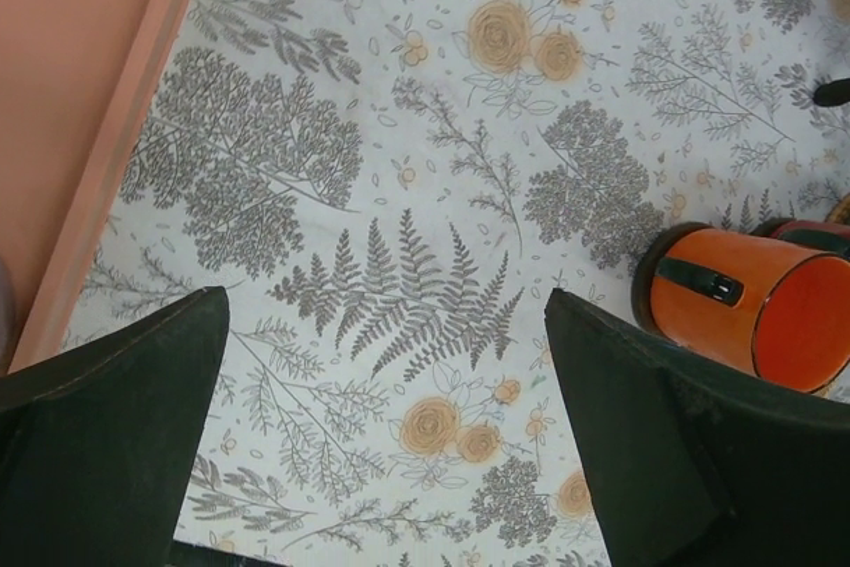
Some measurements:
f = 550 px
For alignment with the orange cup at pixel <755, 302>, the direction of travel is right.
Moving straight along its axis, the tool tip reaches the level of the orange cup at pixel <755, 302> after 8cm.
